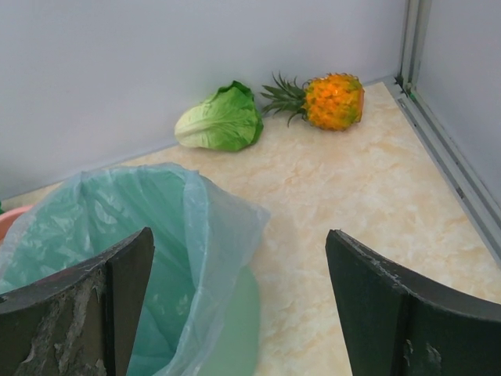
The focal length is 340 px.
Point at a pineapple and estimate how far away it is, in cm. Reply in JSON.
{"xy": [327, 99], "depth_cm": 58.7}
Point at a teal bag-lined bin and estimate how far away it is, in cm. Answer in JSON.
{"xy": [198, 328], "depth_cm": 25.1}
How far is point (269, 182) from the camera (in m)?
0.63
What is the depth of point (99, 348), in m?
0.09
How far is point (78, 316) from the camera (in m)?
0.08
